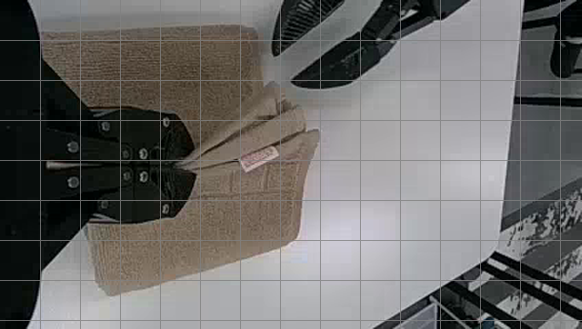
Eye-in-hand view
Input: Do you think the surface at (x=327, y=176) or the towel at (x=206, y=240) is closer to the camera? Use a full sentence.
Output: Of the surface at (x=327, y=176) and the towel at (x=206, y=240), the shallower in depth is the towel at (x=206, y=240).
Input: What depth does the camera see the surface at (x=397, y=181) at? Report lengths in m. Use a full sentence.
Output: The scene depth at the surface at (x=397, y=181) is 0.423 meters.
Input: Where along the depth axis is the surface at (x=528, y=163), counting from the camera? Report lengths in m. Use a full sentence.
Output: The range from the camera to the surface at (x=528, y=163) is 2.341 meters.
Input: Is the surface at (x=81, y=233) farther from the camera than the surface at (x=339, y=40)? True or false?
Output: false
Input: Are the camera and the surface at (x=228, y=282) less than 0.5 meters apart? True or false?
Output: true
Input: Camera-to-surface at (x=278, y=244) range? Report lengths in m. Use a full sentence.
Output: The distance between the lens and the surface at (x=278, y=244) is 0.324 meters.
